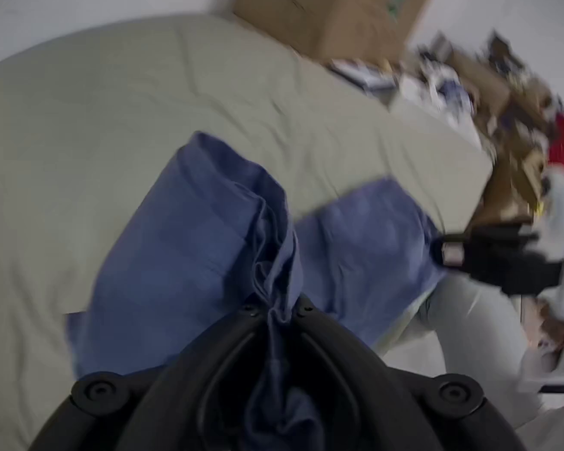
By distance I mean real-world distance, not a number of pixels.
Measured point to point, the point at (178, 65) and the point at (156, 140) are 27.2 cm apart.
Of the point at (177, 80) and the point at (105, 7), the shallower in depth is the point at (177, 80).
Relative to the camera, the point at (111, 125) sits at a depth of 30.7 cm.
The distance from the camera to the point at (69, 123) is 28.6 cm.
The Euclidean distance from the point at (105, 7) to the point at (177, 80) measures 64.1 cm.
Along the camera's viewing axis, the point at (156, 140) is 31.4 cm out.
Measured from the camera, the point at (439, 217) is 37.3 cm away.
